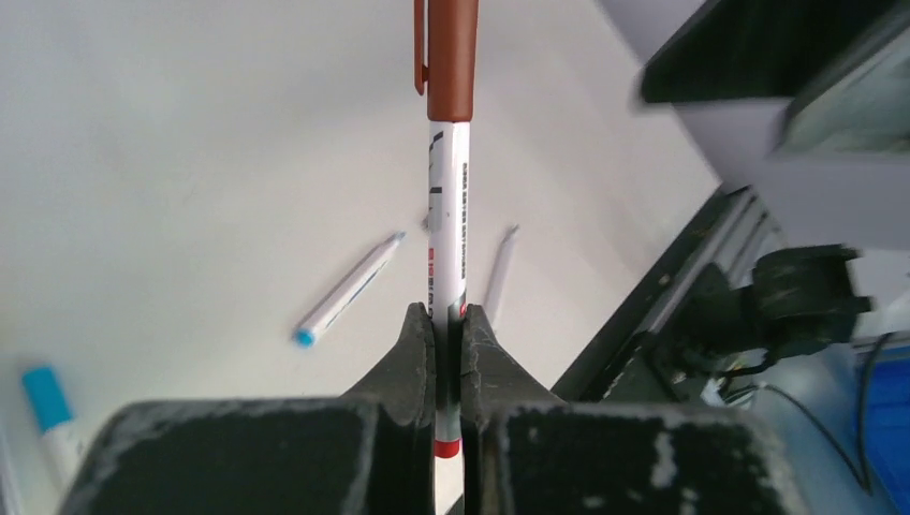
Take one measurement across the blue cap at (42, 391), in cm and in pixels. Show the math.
Physical span ≈ 2.9 cm
Endpoints: (33, 369), (57, 424)
Apparent span = √((57 − 33)² + (424 − 369)²) = 60 px
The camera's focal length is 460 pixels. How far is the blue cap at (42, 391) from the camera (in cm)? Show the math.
Depth = focal length × physical span ÷ apparent span = 460 × 2.9 ÷ 60 = 22.2 cm
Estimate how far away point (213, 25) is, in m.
0.333
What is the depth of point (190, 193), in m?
0.287
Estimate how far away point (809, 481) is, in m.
0.522
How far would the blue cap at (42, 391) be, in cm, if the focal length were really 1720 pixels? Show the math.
Depth = focal length × physical span ÷ apparent span = 1720 × 2.9 ÷ 60 = 83.1 cm
